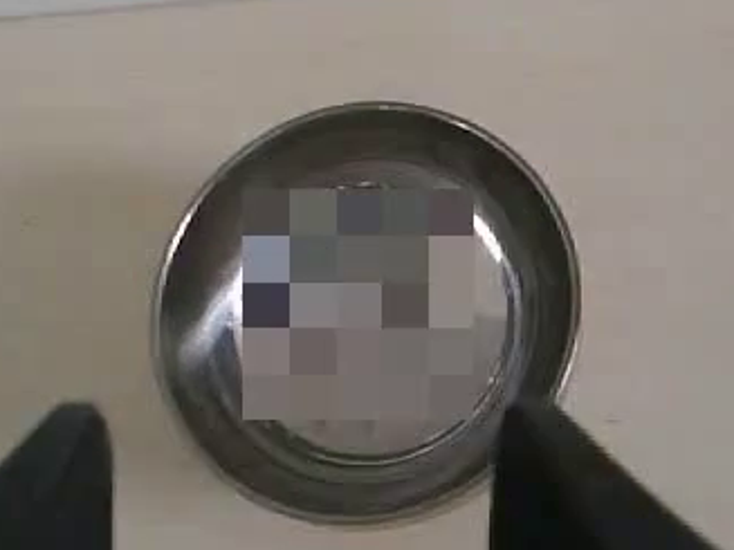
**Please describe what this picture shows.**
The picture shows a shiny metal bowl on a pale beige surface, viewed from above between two dark gripper fingers, with a pixelated patch obscuring the middle of the bowl.

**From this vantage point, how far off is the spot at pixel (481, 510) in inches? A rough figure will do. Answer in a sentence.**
The range from the camera to the spot at pixel (481, 510) is 15 inches.

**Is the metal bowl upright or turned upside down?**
The metal bowl is upright, with its open side facing the camera.

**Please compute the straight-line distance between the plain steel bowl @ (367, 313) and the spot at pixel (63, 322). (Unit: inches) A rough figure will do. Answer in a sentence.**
Going straight from the plain steel bowl @ (367, 313) to the spot at pixel (63, 322) covers 5 inches.

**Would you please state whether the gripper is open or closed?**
The gripper is open, as its two dark fingers are spread apart.

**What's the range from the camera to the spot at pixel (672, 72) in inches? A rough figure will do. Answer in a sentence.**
The camera is separated from the spot at pixel (672, 72) by 16 inches.

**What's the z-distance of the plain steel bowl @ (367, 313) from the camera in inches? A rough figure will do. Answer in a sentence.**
The z-distance from the camera to the plain steel bowl @ (367, 313) is 16 inches.

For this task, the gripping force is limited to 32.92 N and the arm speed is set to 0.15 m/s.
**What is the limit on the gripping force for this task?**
The gripping force is limited to 32.92 N.

